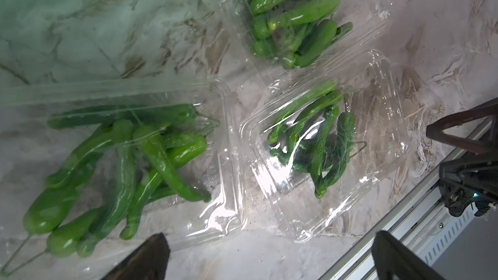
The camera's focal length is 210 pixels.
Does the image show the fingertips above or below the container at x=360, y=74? below
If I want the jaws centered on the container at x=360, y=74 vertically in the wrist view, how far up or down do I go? 11 mm up
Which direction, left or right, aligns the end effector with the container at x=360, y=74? right
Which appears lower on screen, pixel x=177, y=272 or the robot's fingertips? pixel x=177, y=272
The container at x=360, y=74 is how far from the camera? 297 mm
